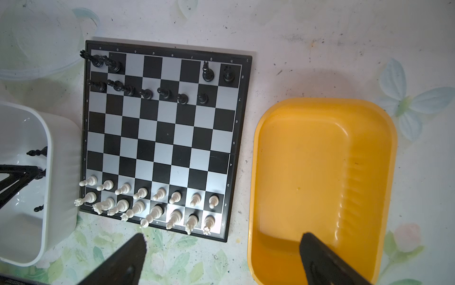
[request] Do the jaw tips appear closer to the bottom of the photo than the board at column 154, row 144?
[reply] Yes.
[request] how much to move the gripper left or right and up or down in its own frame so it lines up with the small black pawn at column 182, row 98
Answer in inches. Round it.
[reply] Move the gripper 2 in to the left and 2 in up.
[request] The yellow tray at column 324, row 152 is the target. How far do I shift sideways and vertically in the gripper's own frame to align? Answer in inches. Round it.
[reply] To center the yellow tray at column 324, row 152 on the tool axis, the gripper moves 6 in to the right and 1 in down.
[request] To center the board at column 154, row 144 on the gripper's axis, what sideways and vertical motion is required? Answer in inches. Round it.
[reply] In the end effector's frame, pointing the fingers straight at the board at column 154, row 144 calls for a shift of 4 in to the left and 1 in down.
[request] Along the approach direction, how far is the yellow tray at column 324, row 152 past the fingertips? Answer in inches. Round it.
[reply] I'd say 6 in.
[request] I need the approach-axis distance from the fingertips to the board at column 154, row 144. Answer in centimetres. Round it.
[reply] Approximately 19 cm.
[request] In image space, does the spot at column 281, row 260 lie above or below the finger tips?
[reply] In the picture, the spot at column 281, row 260 is below the finger tips.
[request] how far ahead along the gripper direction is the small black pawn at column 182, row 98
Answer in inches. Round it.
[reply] The small black pawn at column 182, row 98 is 7 in ahead.
